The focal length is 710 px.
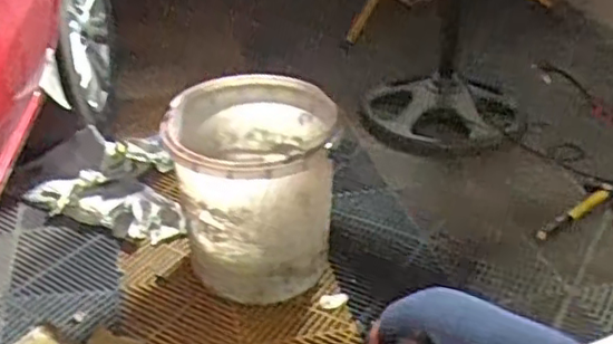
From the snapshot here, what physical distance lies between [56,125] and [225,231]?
0.552 meters

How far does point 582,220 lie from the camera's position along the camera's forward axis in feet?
4.575

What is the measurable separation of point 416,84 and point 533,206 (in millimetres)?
390

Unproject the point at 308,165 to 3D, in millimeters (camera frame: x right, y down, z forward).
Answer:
(2, -9, 1056)

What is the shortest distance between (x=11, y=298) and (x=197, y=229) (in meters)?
0.359

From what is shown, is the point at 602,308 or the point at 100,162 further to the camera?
the point at 100,162

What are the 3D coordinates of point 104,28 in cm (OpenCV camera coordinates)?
(-50.4, -35.7, 175.2)

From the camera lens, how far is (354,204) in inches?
57.53

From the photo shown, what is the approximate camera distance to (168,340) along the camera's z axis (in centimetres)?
115.1

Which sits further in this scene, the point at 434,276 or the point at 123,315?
the point at 434,276

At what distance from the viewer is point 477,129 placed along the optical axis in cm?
169.4

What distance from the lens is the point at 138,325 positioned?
1.176 m

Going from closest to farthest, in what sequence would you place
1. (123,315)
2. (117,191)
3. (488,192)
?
(123,315) → (117,191) → (488,192)

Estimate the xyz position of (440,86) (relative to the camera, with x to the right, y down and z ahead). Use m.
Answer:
(0.311, -0.197, 1.664)

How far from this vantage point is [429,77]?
1.674 meters

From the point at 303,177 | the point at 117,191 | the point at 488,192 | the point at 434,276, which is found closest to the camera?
the point at 303,177

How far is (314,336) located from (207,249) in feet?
0.758

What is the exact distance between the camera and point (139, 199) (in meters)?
1.409

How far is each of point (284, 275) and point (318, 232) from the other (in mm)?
108

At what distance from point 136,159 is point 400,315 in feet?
3.390

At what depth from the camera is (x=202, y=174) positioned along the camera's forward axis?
1089 millimetres

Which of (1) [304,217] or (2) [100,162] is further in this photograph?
(2) [100,162]

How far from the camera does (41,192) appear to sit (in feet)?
4.790
